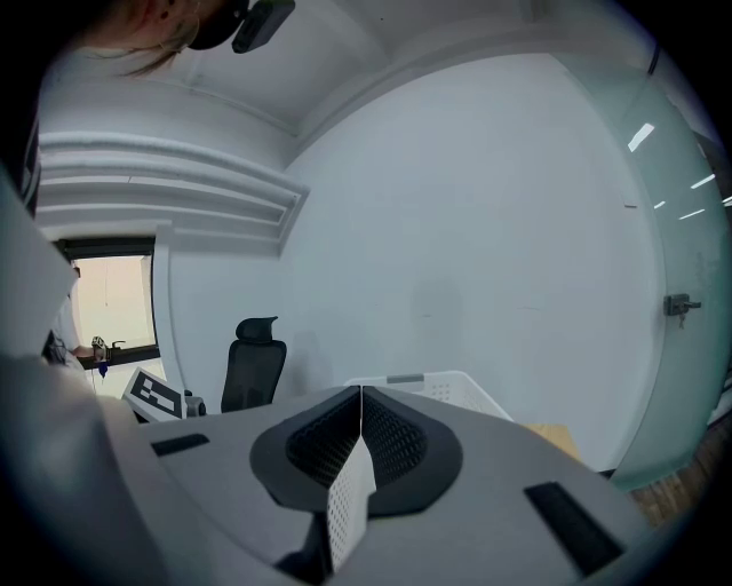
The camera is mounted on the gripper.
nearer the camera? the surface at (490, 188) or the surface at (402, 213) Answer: The surface at (490, 188).
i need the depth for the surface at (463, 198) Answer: Roughly 25 inches.
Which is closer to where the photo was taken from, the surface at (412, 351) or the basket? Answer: The basket.
